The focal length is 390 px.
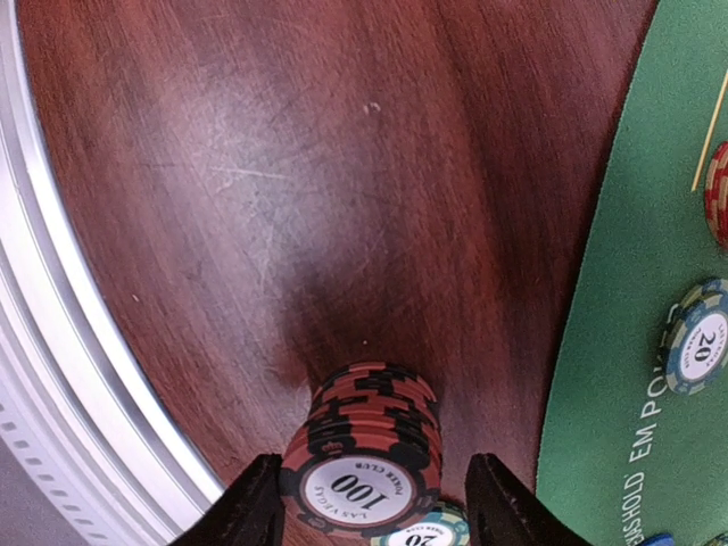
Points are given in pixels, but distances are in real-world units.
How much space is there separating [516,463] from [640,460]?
0.062 meters

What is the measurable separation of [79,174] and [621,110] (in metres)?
0.164

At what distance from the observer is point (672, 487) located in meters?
0.129

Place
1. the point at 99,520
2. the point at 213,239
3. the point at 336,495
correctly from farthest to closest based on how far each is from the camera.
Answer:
1. the point at 99,520
2. the point at 213,239
3. the point at 336,495

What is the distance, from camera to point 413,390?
0.102 m

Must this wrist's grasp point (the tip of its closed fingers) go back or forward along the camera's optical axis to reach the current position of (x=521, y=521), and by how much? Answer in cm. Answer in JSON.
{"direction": "back", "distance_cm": 3.2}

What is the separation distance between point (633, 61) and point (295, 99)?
98 mm

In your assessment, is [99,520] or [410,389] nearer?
[410,389]

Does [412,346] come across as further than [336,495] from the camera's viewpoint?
Yes

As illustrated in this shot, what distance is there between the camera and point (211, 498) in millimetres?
129

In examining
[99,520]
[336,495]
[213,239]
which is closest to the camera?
[336,495]

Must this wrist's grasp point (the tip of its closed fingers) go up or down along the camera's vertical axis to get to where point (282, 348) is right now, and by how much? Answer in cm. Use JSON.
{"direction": "up", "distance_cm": 3.2}

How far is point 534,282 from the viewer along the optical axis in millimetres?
103

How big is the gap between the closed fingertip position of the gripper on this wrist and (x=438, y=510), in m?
0.051

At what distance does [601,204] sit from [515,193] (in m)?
0.026

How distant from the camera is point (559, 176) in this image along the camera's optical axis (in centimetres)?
9.4

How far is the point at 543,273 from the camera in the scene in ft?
0.334

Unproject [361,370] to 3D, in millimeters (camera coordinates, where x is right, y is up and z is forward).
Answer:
(-2, -28, 106)

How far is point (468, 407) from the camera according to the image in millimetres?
114

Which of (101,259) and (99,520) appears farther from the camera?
(99,520)

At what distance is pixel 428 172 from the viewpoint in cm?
9.4

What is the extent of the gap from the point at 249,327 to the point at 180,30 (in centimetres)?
8.8

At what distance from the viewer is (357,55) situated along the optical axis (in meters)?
0.087

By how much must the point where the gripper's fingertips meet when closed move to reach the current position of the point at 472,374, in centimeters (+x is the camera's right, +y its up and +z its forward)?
(2.9, 2.3, 1.9)

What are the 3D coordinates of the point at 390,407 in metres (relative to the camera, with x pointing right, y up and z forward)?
(0.005, -0.033, 0.089)

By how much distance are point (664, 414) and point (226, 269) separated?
0.167 m

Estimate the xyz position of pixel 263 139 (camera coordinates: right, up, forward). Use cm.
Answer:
(-2.7, 3.3, 9.3)
